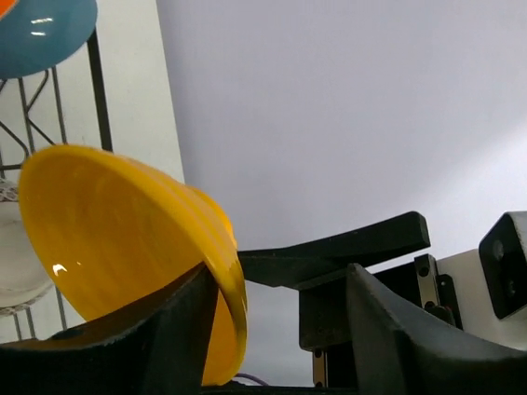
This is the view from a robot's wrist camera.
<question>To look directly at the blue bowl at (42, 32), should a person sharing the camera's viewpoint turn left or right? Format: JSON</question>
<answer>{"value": "left"}</answer>
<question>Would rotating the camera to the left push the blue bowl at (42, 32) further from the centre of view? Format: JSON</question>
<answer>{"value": "no"}</answer>
